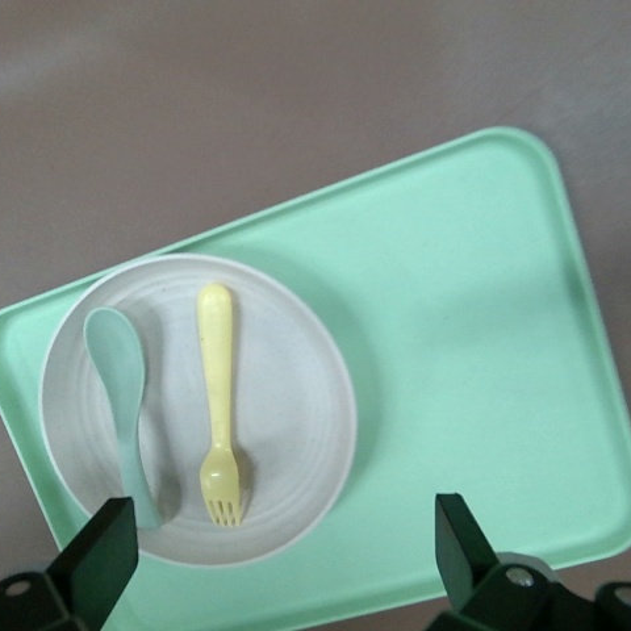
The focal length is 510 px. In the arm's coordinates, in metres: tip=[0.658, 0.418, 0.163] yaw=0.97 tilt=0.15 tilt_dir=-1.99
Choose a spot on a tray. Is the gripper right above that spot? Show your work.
Tray: at (438, 262)
Going straight down, the gripper lands at: (335, 380)
Offset right in the picture ≈ 0.061 m
Offset up in the picture ≈ 0.071 m
Picture right, in the arm's axes = (cos(yaw), sin(yaw)) = (cos(0.97), sin(0.97)) = (0.565, 0.825)
Picture up, in the arm's axes = (-sin(yaw), cos(yaw)) = (-0.825, 0.565)
Move = offset right * picture right + offset up * picture up = 0.061 * (0.565, 0.825) + 0.071 * (-0.825, 0.565) = (-0.024, 0.090) m
New position = tip + move = (0.658, 0.418) + (-0.024, 0.090) = (0.634, 0.508) m
Length of the move = sqrt((-0.024)^2 + 0.090^2) = 0.093 m
Lined up (within 0.02 m)? 0.093 >= 0.02, so no
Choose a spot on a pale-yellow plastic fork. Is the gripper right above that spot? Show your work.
Pale-yellow plastic fork: at (218, 472)
Going straight down, the gripper lands at: (335, 380)
Offset right in the picture ≈ -0.075 m
Offset up in the picture ≈ -0.060 m
Picture right, in the arm's axes = (cos(yaw), sin(yaw)) = (cos(0.97), sin(0.97)) = (0.565, 0.825)
Picture up, in the arm's axes = (-sin(yaw), cos(yaw)) = (-0.825, 0.565)
Move = offset right * picture right + offset up * picture up = -0.075 * (0.565, 0.825) + (-0.060) * (-0.825, 0.565) = (0.007, -0.096) m
New position = tip + move = (0.658, 0.418) + (0.007, -0.096) = (0.665, 0.322) m
Length of the move = sqrt(0.007^2 + (-0.096)^2) = 0.096 m
Lined up (within 0.02 m)? 0.096 >= 0.02, so no
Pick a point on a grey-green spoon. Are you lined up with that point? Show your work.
Grey-green spoon: at (113, 345)
Going straight down, the gripper lands at: (335, 380)
Offset right in the picture ≈ -0.136 m
Offset up in the picture ≈ 0.023 m
Picture right, in the arm's axes = (cos(yaw), sin(yaw)) = (cos(0.97), sin(0.97)) = (0.565, 0.825)
Picture up, in the arm's axes = (-sin(yaw), cos(yaw)) = (-0.825, 0.565)
Move = offset right * picture right + offset up * picture up = -0.136 * (0.565, 0.825) + 0.023 * (-0.825, 0.565) = (-0.096, -0.099) m
New position = tip + move = (0.658, 0.418) + (-0.096, -0.099) = (0.562, 0.319) m
Length of the move = sqrt((-0.096)^2 + (-0.099)^2) = 0.138 m
Lined up (within 0.02 m)? 0.138 >= 0.02, so no
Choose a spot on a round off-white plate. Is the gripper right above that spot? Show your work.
Round off-white plate: at (295, 421)
Going straight down, the gripper lands at: (335, 380)
Offset right in the picture ≈ -0.027 m
Offset up in the picture ≈ -0.028 m
Picture right, in the arm's axes = (cos(yaw), sin(yaw)) = (cos(0.97), sin(0.97)) = (0.565, 0.825)
Picture up, in the arm's axes = (-sin(yaw), cos(yaw)) = (-0.825, 0.565)
Move = offset right * picture right + offset up * picture up = -0.027 * (0.565, 0.825) + (-0.028) * (-0.825, 0.565) = (0.008, -0.038) m
New position = tip + move = (0.658, 0.418) + (0.008, -0.038) = (0.666, 0.380) m
Length of the move = sqrt(0.008^2 + (-0.038)^2) = 0.039 m
Lined up (within 0.02 m)? 0.039 >= 0.02, so no
